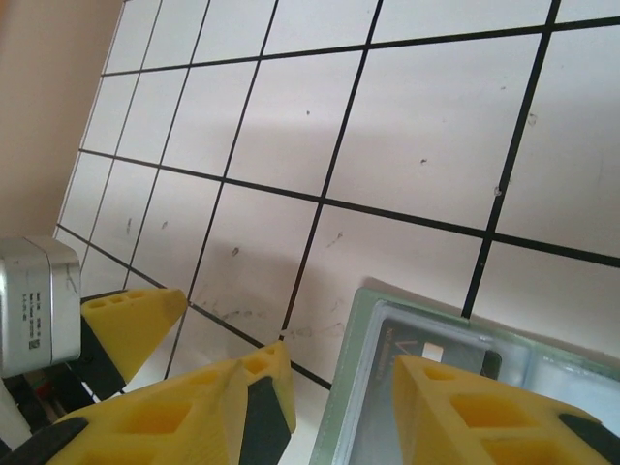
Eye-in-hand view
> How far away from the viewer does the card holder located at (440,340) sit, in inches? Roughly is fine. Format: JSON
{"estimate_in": 7}
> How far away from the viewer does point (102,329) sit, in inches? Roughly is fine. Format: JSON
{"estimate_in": 9}
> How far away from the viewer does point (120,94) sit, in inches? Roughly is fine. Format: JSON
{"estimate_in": 18}
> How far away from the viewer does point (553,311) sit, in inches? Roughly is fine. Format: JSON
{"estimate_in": 6}
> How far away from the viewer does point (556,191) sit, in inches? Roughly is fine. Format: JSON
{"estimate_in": 6}
